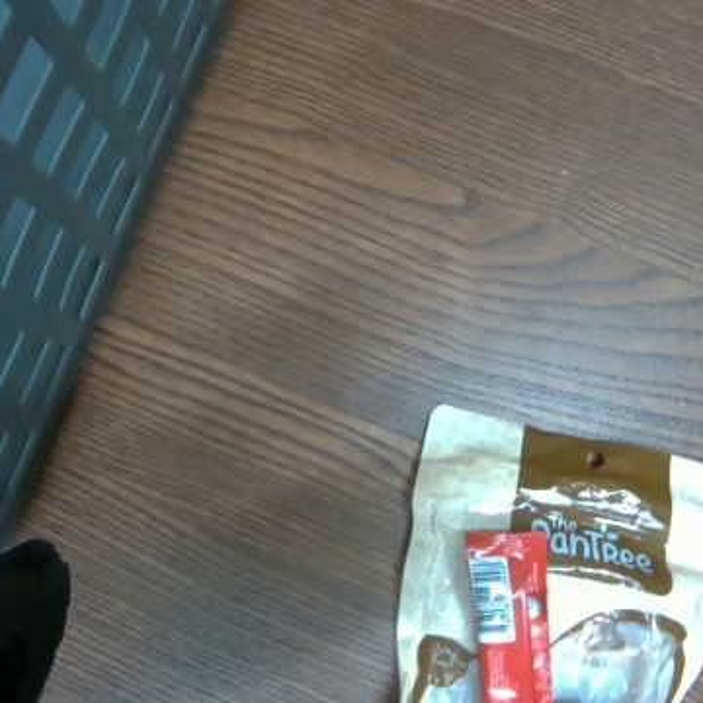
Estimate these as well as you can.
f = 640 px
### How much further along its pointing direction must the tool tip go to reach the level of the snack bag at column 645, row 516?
Around 14.7cm.

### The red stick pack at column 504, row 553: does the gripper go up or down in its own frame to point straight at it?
Down.

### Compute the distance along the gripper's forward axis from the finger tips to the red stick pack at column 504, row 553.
Around 12.7cm.

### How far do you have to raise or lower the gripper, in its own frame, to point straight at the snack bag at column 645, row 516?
Down 11.4cm.

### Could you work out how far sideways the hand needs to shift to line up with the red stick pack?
Right 4.6cm.

